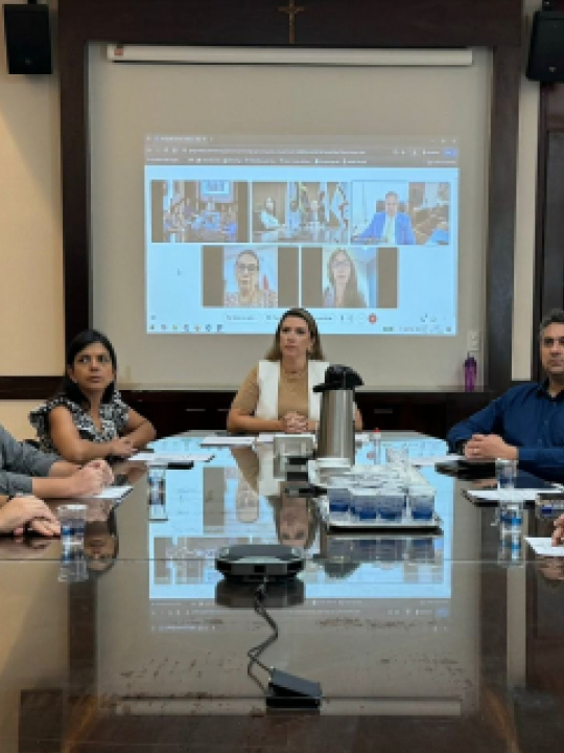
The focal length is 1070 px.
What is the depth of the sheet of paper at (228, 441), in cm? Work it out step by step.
Edges: (201, 440), (254, 441)
Actual size: about 21.9 cm
Apparent size = sqrt((254 - 201)^2 + (441 - 440)^2) = 53 px
Distance = focal length * actual size / apparent size = 1070 * 21.9 / 53 = 442.1 cm
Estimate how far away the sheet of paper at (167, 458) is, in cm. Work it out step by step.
Edges: (129, 459), (212, 459)
Actual size: about 30.9 cm
Apparent size = 212 - 129 = 83 px
Distance = focal length * actual size / apparent size = 1070 * 30.9 / 83 = 398.3 cm
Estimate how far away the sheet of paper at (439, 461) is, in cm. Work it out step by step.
Edges: (410, 461), (461, 459)
Actual size: about 19.0 cm
Apparent size = sqrt((461 - 410)^2 + (461 - 459)^2) = 51 px
Distance = focal length * actual size / apparent size = 1070 * 19.0 / 51 = 398.6 cm
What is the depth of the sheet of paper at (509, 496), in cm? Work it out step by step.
Edges: (466, 491), (544, 491)
Actual size: about 23.9 cm
Apparent size = 544 - 466 = 78 px
Distance = focal length * actual size / apparent size = 1070 * 23.9 / 78 = 327.9 cm
